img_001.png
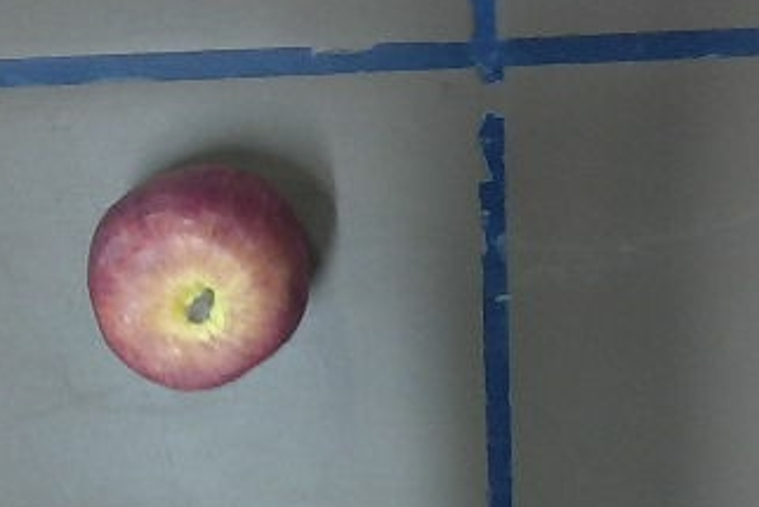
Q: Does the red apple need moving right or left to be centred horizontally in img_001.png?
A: Right.
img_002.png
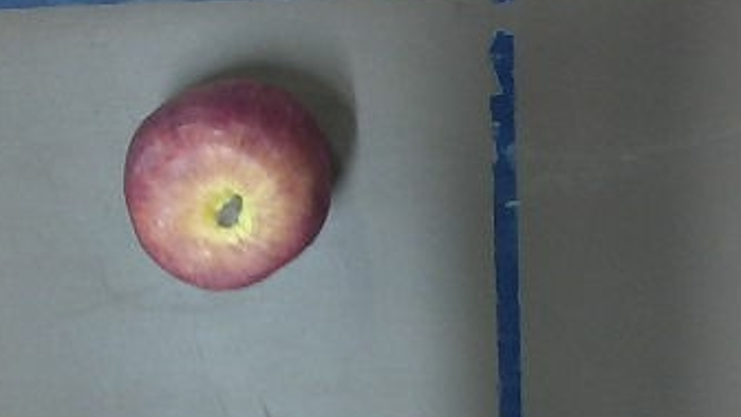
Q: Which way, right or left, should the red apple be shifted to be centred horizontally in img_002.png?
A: Right.
